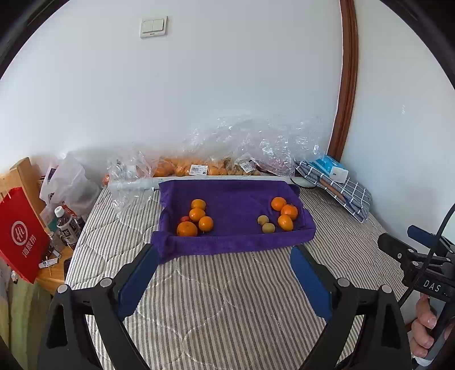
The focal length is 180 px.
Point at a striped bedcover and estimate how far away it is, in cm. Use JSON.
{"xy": [229, 310], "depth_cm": 23.9}
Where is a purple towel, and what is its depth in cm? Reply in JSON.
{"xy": [236, 203], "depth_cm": 45.7}
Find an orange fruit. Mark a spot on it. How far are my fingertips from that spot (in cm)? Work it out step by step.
Where the fingertips would meet: at (224, 243), depth ≈ 13.1 cm
Orange fruit: at (185, 229), depth ≈ 33.5 cm
Ahead = object depth - fingertip depth = 33.5 - 13.1 = 20.4 cm
Right of the fingertips ≈ -7.7 cm
Down from the fingertips ≈ 2.7 cm
Total distance = sqrt(ahead^2 + right^2 + down^2) = sqrt(20.4^2 + (-7.7)^2 + 2.7^2) = 22.0 cm
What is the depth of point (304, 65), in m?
0.487
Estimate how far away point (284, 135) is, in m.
0.512
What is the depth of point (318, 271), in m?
0.079
